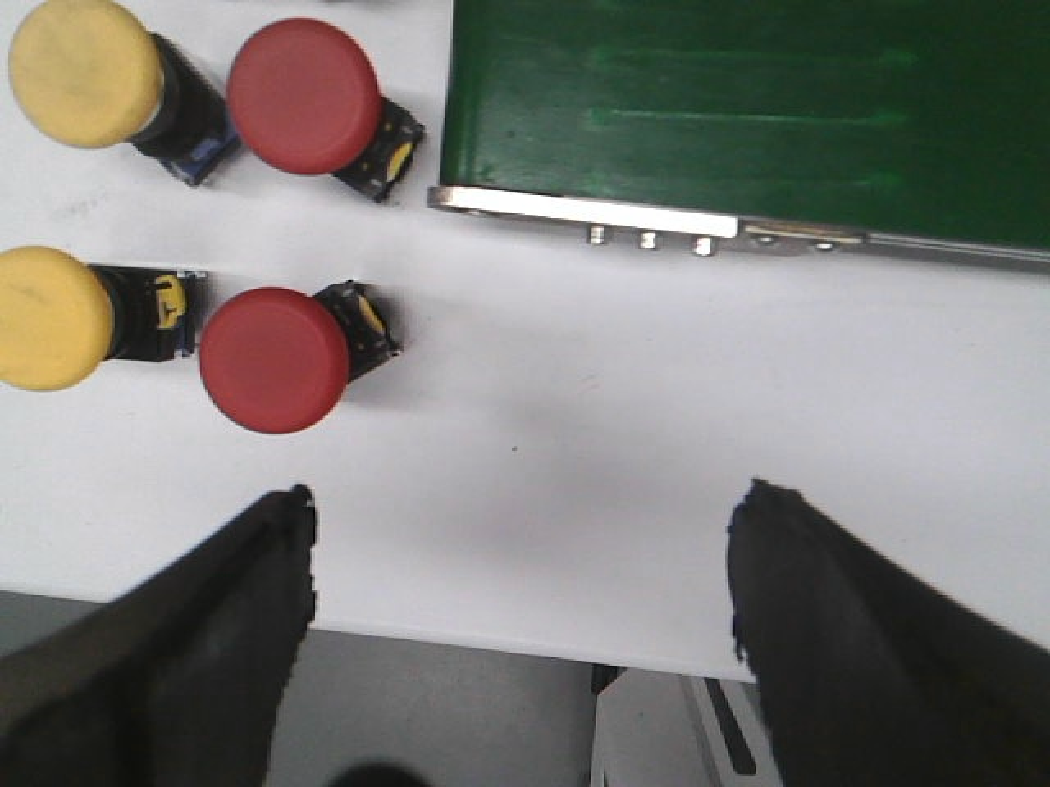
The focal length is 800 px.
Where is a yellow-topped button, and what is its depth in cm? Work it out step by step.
Pixel: (56, 310)
Opposite edges: (56, 250), (56, 389)
Span in pixels = 389 - 250 = 139 px
Actual span: about 3.6 cm
Depth = focal length * actual span / span in pixels = 800 * 3.6 / 139 = 20.7 cm
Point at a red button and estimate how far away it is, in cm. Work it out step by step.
Pixel: (304, 97)
Opposite edges: (238, 130), (370, 64)
Span in pixels = sqrt((370 - 238)^2 + (130 - 64)^2) = 148 px
Actual span: about 3.7 cm
Depth = focal length * actual span / span in pixels = 800 * 3.7 / 148 = 20.0 cm
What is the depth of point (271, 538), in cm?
10.2
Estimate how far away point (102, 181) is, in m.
0.280
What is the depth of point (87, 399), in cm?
28.6
